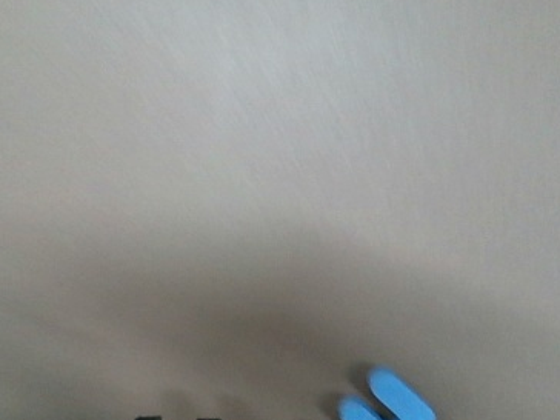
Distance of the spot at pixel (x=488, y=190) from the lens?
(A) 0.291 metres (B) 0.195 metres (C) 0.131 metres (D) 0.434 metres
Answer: B
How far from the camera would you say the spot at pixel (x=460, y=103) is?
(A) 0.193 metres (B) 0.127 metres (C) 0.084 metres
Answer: A
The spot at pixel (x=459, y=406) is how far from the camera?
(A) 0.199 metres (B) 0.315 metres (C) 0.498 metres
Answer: A
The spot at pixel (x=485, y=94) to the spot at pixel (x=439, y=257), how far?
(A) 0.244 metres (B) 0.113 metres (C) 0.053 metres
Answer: C
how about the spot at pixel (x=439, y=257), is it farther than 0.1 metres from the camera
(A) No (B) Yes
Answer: B
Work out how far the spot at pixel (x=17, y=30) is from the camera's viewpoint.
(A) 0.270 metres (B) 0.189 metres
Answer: B
